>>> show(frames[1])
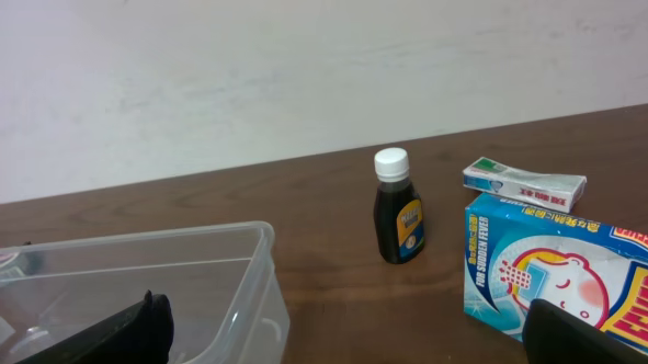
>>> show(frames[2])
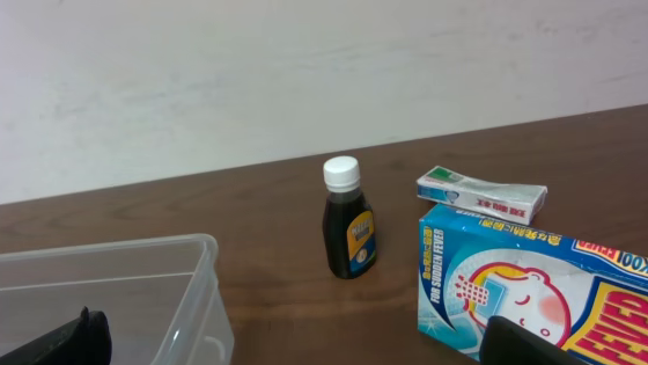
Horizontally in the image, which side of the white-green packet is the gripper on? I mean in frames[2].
Left.
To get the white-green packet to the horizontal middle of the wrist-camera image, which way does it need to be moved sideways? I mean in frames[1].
Left.
